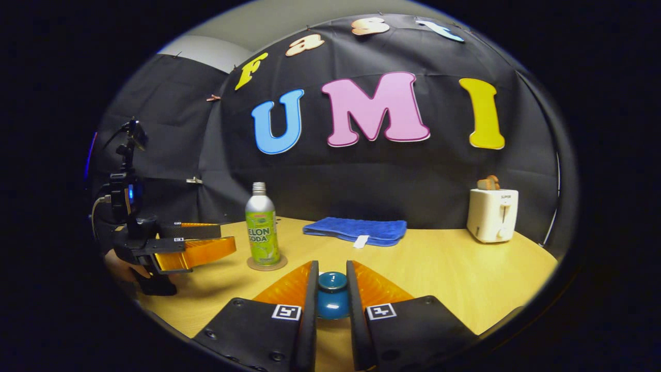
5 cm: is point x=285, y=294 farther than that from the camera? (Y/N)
Y.
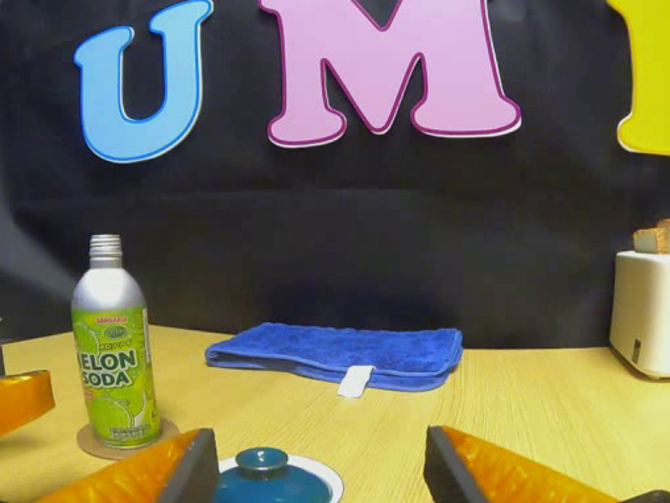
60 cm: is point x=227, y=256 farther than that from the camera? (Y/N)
Y.
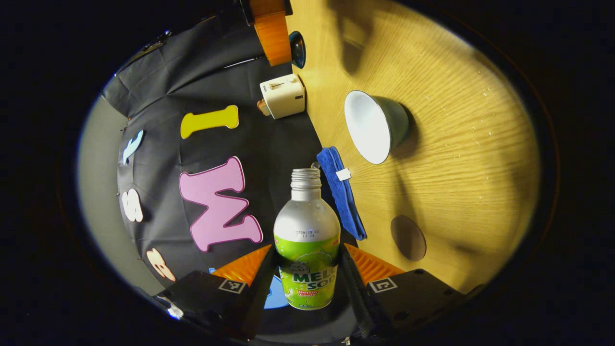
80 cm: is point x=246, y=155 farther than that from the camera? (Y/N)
N.
